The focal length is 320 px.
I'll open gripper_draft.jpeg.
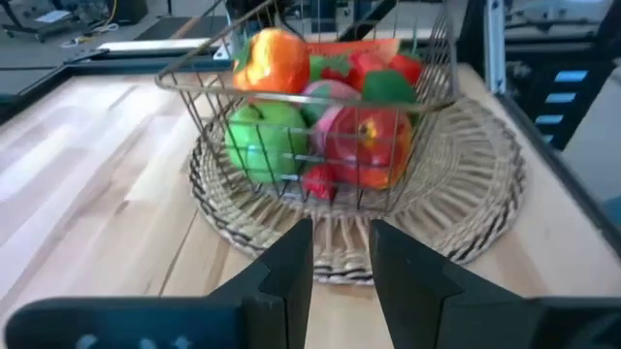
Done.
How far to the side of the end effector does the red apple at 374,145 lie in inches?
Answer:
Right by 1.4 inches.
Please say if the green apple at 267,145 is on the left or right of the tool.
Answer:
Left.
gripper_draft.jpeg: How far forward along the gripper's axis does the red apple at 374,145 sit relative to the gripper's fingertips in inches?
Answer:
5.6 inches.
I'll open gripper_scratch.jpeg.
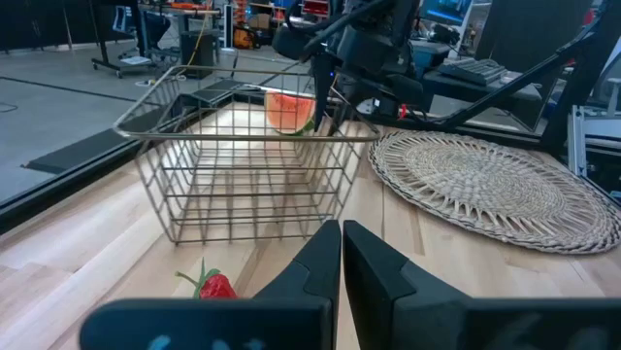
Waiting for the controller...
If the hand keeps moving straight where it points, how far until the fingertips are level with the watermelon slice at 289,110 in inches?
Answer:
15.5 inches.
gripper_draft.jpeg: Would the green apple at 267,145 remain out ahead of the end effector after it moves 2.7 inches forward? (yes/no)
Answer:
Yes.
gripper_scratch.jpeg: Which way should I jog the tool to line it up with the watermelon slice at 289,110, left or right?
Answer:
Left.
